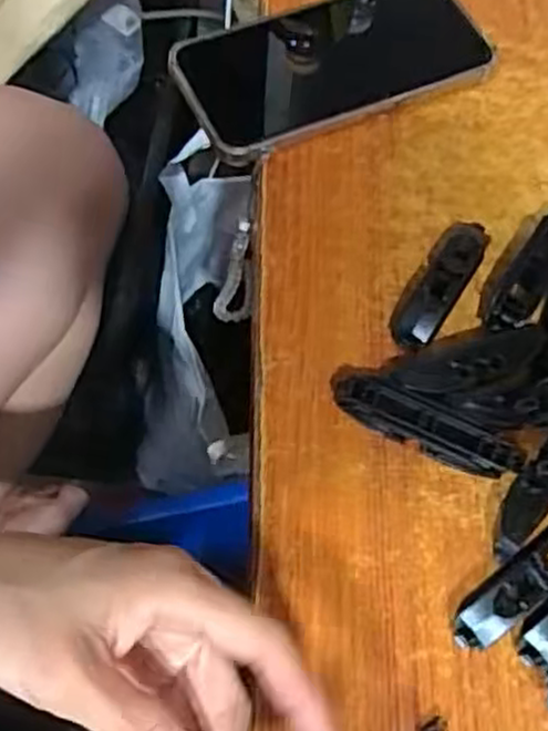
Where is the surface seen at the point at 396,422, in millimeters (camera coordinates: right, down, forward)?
(52, 24, 353)

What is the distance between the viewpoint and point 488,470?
35.4 cm

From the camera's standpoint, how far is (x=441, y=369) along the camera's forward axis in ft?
1.204

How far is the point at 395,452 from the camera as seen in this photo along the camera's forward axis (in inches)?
14.38

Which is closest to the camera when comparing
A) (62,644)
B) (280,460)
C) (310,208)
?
(62,644)

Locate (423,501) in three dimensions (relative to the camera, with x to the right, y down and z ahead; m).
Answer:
(0.064, 0.058, 0.357)

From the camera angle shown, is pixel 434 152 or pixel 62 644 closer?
pixel 62 644

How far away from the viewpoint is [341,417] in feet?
1.205

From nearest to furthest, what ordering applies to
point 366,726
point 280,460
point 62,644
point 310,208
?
point 62,644, point 366,726, point 280,460, point 310,208

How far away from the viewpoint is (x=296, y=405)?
0.368 meters

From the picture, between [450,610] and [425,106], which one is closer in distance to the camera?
[450,610]

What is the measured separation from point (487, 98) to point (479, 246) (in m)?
0.111

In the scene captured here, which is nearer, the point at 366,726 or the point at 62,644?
the point at 62,644

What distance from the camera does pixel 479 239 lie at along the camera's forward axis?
1.317 ft

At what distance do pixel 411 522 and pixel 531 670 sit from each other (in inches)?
2.88

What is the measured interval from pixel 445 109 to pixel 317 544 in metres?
0.255

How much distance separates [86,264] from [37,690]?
0.703 feet

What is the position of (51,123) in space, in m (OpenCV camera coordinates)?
(-0.107, -0.116, 0.389)

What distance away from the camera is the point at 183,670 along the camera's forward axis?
0.267 m

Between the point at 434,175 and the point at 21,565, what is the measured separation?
29.3 centimetres

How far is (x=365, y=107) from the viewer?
1.414 ft

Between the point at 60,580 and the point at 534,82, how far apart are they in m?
0.381

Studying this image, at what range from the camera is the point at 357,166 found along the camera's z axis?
1.418 ft
